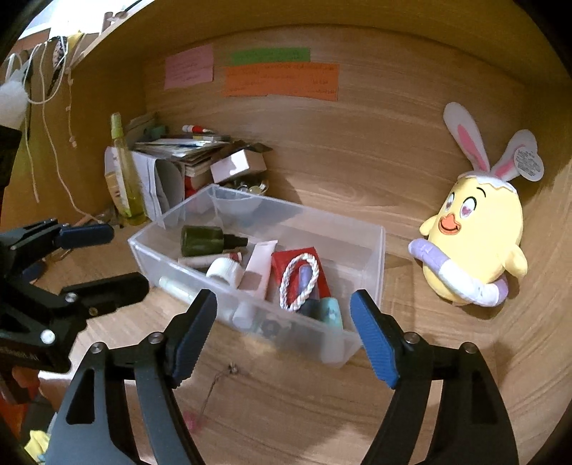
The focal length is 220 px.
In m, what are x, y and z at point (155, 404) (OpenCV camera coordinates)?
(-0.037, 0.048, 0.042)

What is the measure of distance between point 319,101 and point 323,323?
0.318 m

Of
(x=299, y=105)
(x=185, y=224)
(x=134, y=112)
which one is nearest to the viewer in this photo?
(x=185, y=224)

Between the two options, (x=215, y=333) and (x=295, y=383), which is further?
(x=215, y=333)

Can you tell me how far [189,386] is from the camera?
157 millimetres

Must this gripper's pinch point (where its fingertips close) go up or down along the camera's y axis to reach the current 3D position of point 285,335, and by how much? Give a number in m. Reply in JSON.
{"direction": "down", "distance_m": 0.047}

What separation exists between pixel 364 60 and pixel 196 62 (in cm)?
32.5

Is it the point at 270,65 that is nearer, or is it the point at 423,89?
the point at 423,89

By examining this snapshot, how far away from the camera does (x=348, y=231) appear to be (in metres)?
0.273

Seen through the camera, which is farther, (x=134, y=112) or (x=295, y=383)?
(x=134, y=112)

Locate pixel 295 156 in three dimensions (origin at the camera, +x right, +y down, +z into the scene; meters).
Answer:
(0.023, -0.141, 0.368)

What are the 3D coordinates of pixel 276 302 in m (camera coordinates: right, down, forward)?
(-0.006, 0.075, 0.247)

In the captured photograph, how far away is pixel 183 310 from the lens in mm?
229

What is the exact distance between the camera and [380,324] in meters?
0.081

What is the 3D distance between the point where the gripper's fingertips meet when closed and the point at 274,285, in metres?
0.138

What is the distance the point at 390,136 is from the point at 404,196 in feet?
0.339

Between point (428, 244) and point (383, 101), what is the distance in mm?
217

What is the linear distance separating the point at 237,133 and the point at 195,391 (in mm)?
409

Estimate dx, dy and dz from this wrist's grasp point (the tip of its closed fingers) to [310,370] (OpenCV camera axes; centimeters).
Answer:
(2.6, 9.0, 5.3)

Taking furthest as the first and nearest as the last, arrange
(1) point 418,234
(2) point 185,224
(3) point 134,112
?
(3) point 134,112 → (1) point 418,234 → (2) point 185,224

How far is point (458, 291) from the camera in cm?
17.6

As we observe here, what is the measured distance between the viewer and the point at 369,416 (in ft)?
0.450

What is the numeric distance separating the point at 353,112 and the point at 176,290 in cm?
34.9

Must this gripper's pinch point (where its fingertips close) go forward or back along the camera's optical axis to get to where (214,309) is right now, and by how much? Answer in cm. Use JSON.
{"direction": "back", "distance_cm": 2.1}

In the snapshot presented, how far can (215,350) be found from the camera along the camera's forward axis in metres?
0.195

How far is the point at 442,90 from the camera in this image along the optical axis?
20.4 cm

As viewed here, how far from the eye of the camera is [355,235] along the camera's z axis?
27.2 cm
